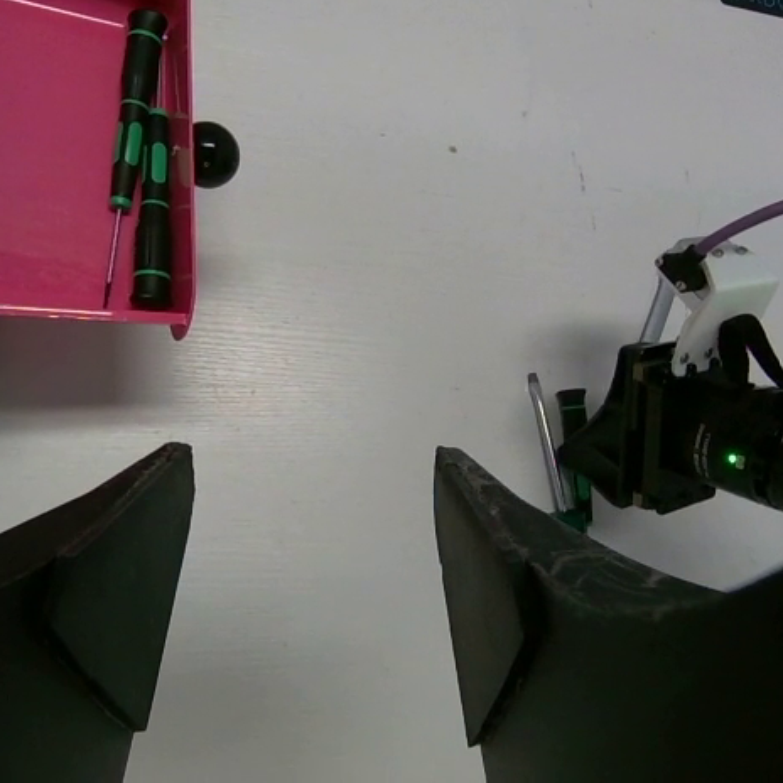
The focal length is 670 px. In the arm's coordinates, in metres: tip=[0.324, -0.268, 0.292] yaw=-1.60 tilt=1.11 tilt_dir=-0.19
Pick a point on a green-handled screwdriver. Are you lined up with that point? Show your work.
Green-handled screwdriver: pixel (147, 22)
Where the gripper would land if it went straight down: (190, 497)
Offset right in the picture: about -0.043 m
Offset up in the picture: about 0.216 m
Picture right, in the arm's axes = (cos(yaw), sin(yaw)) = (cos(-1.60), sin(-1.60)) = (-0.029, -1.000)
Picture up, in the arm's axes = (-sin(yaw), cos(yaw)) = (1.000, -0.029)
Move = offset right * picture right + offset up * picture up = -0.043 * (-0.029, -1.000) + 0.216 * (1.000, -0.029) = (0.217, 0.037) m
Target = tip + move = (0.324, -0.268) + (0.217, 0.037) = (0.541, -0.231) m
Length of the move = sqrt(0.217^2 + 0.037^2) = 0.220 m
Lined up (within 0.02 m)? 0.220 >= 0.02, so no
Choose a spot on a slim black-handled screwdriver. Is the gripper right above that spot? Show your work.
Slim black-handled screwdriver: pixel (151, 294)
Where the gripper would land if it went straight down: (190, 497)
Offset right in the picture: about -0.033 m
Offset up in the picture: about 0.083 m
Picture right, in the arm's axes = (cos(yaw), sin(yaw)) = (cos(-1.60), sin(-1.60)) = (-0.029, -1.000)
Picture up, in the arm's axes = (-sin(yaw), cos(yaw)) = (1.000, -0.029)
Move = offset right * picture right + offset up * picture up = -0.033 * (-0.029, -1.000) + 0.083 * (1.000, -0.029) = (0.084, 0.031) m
Target = tip + move = (0.324, -0.268) + (0.084, 0.031) = (0.408, -0.237) m
Length of the move = sqrt(0.084^2 + 0.031^2) = 0.090 m
Lined up (within 0.02 m)? 0.090 >= 0.02, so no
